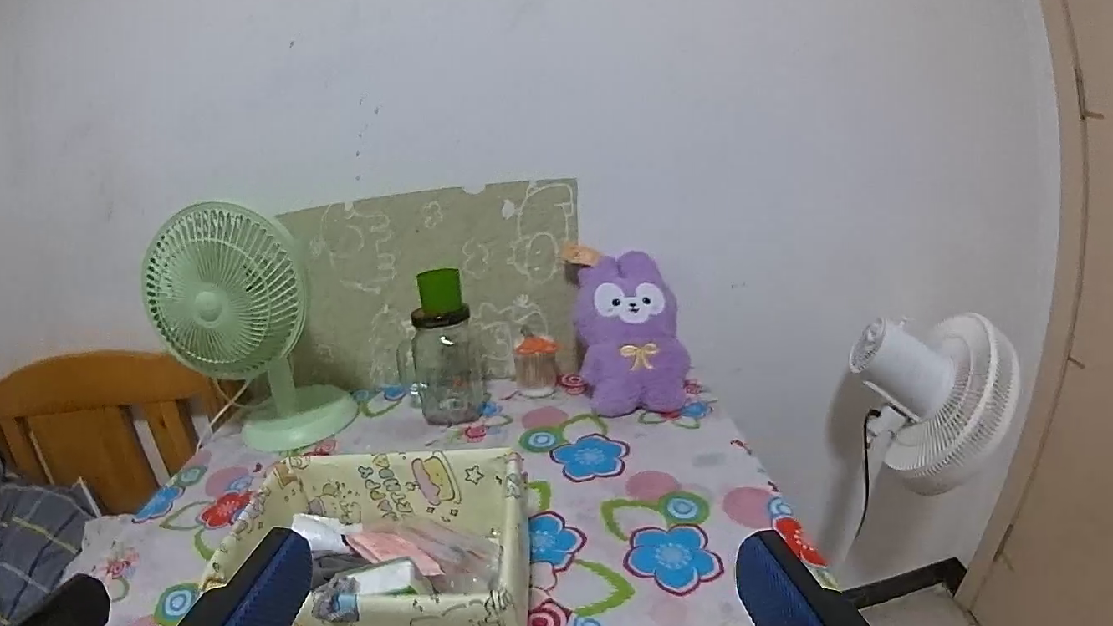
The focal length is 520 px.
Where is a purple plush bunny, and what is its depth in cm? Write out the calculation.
Location: (632, 333)
Edges: (581, 339), (675, 328)
Size in pixels = √((675 − 581)² + (339 − 328)²) = 95 px
Actual size ≈ 12.0 cm
Distance from the camera = focal length × actual size / size in pixels = 520 × 12.0 / 95 = 65.7 cm
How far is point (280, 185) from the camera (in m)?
0.65
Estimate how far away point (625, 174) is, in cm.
65.3
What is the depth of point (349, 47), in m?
0.57
